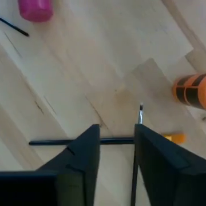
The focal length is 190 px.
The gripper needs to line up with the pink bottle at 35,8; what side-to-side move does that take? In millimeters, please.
Left by 78mm.
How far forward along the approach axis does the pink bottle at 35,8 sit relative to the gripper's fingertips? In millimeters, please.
Approx. 110mm.
